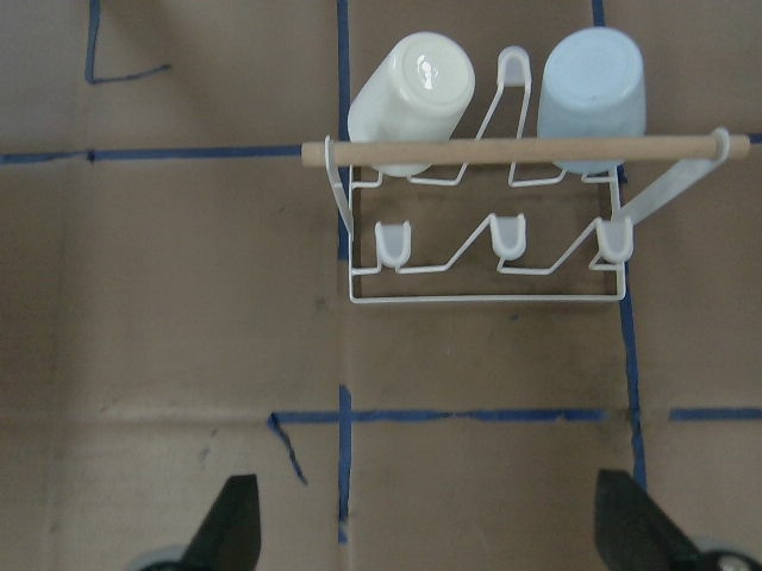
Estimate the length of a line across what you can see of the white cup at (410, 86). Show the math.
Actual size ≈ 7.5 cm
Endpoints: (364, 86), (474, 86)
Size in the image = 474 - 364 = 110 px
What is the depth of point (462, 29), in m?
0.513
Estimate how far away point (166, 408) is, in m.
0.473
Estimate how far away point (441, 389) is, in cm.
46.5
